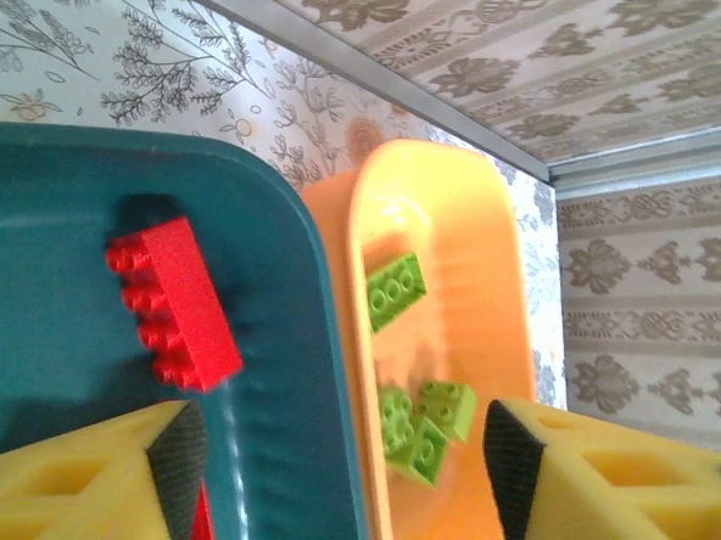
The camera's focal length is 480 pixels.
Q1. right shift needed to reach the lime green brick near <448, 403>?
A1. yes

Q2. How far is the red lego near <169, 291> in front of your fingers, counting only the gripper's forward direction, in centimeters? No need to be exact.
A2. 8 cm.

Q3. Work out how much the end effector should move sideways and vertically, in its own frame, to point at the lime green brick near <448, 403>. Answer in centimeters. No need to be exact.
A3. Move the gripper 7 cm to the right and 15 cm down.

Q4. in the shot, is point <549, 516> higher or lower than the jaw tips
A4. Point <549, 516> is lower in the shot.

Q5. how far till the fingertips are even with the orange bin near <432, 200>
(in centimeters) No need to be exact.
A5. That'd be 24 cm.

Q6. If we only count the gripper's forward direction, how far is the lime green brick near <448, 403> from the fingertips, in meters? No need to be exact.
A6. Approx. 0.16 m.

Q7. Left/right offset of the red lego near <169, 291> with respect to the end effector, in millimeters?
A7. It comes to 62 mm to the left.

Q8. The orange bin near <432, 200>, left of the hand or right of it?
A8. I'm going with right.

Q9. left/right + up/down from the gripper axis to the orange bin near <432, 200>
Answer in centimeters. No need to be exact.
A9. To center the orange bin near <432, 200> on the tool axis, the gripper moves 6 cm to the right and 4 cm down.

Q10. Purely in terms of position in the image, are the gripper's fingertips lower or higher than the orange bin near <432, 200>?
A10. In the image, the gripper's fingertips appear lower than the orange bin near <432, 200>.

